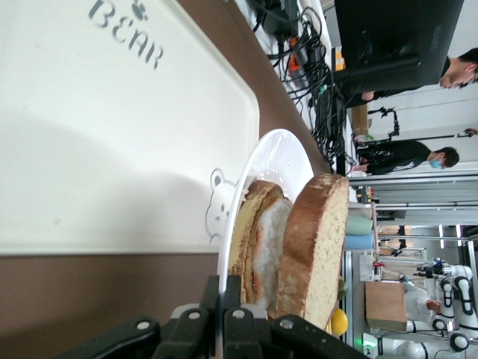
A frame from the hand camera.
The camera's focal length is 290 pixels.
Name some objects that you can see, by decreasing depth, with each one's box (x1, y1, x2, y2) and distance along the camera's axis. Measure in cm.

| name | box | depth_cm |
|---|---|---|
| blue cylinder | [344, 232, 374, 250] | 111.0 |
| yellow lemon | [331, 308, 348, 337] | 100.8 |
| black computer monitor | [335, 0, 464, 93] | 90.7 |
| black power adapter | [249, 0, 299, 41] | 56.8 |
| white bear tray | [0, 0, 258, 255] | 25.0 |
| bread sandwich | [229, 174, 349, 329] | 16.7 |

